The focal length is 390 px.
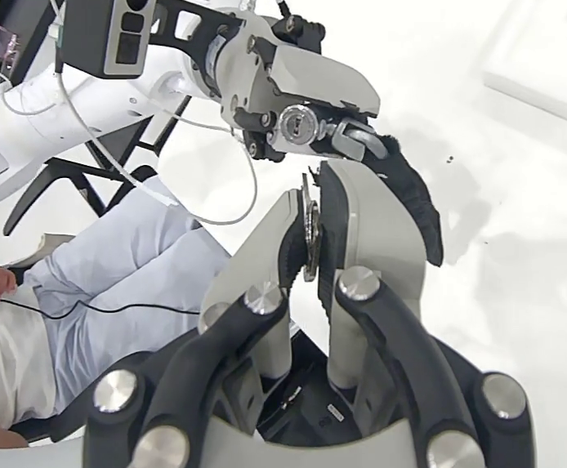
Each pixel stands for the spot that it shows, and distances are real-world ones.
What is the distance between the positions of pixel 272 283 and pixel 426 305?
0.406m

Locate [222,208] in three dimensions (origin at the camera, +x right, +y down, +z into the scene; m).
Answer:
(-0.102, -0.042, 0.642)

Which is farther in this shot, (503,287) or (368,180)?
(503,287)

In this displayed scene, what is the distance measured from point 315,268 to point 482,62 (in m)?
0.438

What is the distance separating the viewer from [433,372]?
69 millimetres

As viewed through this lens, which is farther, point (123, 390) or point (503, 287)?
point (503, 287)

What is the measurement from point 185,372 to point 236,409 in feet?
0.051

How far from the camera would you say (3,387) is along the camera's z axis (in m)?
0.775

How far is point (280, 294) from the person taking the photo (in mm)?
88

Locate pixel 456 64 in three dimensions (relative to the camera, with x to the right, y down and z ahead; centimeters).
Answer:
(21.3, -21.2, 44.5)

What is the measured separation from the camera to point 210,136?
67.4 cm

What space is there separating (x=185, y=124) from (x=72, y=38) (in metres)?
0.522

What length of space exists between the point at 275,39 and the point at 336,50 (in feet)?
1.215

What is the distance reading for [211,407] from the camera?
0.228ft

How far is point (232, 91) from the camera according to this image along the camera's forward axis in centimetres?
26.0

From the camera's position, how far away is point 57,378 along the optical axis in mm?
818

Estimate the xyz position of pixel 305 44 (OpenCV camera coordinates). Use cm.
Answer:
(1.0, -10.7, 21.0)

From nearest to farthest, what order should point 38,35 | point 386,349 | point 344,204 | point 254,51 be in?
point 386,349 → point 344,204 → point 254,51 → point 38,35

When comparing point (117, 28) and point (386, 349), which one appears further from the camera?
point (117, 28)

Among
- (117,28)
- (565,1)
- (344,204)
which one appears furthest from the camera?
(565,1)

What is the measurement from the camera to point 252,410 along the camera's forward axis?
0.090 meters

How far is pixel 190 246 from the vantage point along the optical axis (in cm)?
79.9

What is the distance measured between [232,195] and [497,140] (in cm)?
39.9
